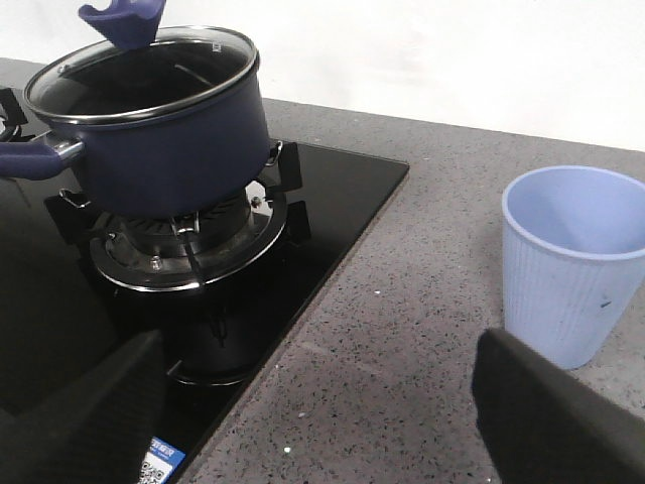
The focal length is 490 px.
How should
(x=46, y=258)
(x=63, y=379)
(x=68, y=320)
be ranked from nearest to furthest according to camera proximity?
(x=63, y=379) < (x=68, y=320) < (x=46, y=258)

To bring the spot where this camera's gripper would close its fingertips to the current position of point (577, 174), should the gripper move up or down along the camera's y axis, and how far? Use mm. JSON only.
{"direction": "up", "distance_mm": 65}

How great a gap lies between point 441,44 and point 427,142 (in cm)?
10.2

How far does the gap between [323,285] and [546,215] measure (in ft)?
0.564

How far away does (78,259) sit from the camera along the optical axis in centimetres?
44.6

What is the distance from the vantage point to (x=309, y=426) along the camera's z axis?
0.304 meters

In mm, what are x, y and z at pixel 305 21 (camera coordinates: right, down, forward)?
(-16, -242, 579)

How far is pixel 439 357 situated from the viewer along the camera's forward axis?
33.4 cm

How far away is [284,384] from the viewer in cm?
33.0

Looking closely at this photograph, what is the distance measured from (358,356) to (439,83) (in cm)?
34.6

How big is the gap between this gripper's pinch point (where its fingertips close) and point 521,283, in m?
0.198

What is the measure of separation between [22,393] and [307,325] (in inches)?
7.77

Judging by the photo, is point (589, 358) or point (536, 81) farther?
point (536, 81)

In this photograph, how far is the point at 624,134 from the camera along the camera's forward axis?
1.626 feet

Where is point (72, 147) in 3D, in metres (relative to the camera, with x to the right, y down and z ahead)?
(-0.162, -0.054, 0.328)

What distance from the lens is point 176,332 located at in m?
0.367

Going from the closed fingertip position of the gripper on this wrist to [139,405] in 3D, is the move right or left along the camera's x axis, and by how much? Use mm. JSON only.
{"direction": "left", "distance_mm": 37}

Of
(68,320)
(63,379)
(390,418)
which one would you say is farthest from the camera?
(68,320)

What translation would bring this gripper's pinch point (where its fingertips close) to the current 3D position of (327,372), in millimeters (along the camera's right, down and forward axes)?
(2, 63, 217)

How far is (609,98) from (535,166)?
9.2 centimetres

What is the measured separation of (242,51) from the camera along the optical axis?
38.8 cm

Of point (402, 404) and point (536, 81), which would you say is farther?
point (536, 81)

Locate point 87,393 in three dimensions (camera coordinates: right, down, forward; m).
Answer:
(-0.039, 0.027, 0.084)

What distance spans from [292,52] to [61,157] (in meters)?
0.361

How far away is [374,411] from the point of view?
30.8cm

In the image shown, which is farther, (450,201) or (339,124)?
(339,124)

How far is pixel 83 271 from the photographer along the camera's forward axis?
1.420ft
